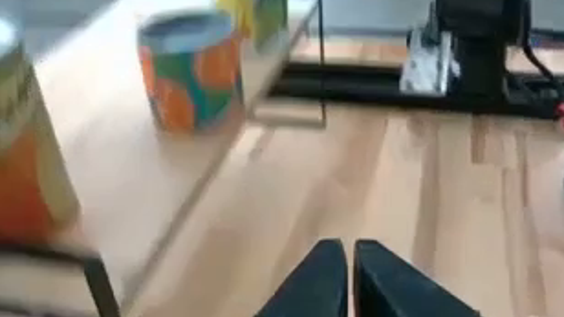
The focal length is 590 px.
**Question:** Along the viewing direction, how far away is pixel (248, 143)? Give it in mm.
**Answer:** Approximately 637 millimetres.

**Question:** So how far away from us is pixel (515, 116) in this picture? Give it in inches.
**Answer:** 25.2 inches.

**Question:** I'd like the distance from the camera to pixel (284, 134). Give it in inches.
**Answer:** About 25.4 inches.

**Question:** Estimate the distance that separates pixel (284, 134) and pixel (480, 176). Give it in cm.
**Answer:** Somewhere around 20.9 centimetres.

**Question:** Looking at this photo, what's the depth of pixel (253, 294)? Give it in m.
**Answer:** 0.457 metres from the camera.

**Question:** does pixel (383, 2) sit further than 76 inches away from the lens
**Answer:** Yes

